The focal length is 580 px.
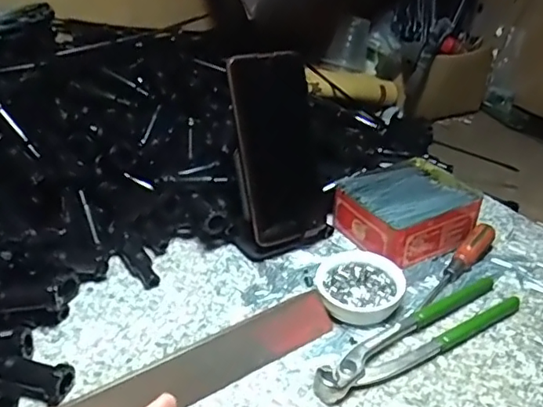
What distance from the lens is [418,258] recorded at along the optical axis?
0.54 m

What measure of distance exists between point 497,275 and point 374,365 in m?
0.17

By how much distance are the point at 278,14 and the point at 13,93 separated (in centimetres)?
31.6

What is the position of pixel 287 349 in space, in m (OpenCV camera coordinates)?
(0.013, 0.113, 0.451)

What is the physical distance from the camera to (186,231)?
1.915 feet

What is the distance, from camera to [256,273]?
0.53 metres

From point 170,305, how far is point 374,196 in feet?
0.73

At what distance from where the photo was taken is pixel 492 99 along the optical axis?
3.055 feet

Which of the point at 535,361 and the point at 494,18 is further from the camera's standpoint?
the point at 494,18

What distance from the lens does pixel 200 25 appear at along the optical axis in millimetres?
788

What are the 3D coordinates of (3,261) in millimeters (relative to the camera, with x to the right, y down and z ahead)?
(-207, 45, 478)

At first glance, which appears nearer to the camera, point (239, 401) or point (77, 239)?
point (239, 401)

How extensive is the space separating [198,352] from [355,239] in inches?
8.23

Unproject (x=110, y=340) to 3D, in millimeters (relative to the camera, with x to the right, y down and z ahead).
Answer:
(-123, 106, 462)

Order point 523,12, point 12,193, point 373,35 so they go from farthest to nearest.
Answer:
point 373,35 > point 523,12 > point 12,193

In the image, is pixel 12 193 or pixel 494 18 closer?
pixel 12 193

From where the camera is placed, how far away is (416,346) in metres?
0.46

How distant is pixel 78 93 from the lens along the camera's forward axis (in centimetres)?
60.6

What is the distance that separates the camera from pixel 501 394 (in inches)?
16.24

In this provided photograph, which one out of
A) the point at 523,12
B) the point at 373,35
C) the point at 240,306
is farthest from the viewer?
the point at 373,35

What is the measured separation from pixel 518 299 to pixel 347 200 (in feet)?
0.59

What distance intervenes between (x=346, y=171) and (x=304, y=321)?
0.21 metres

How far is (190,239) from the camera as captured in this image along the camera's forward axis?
579mm
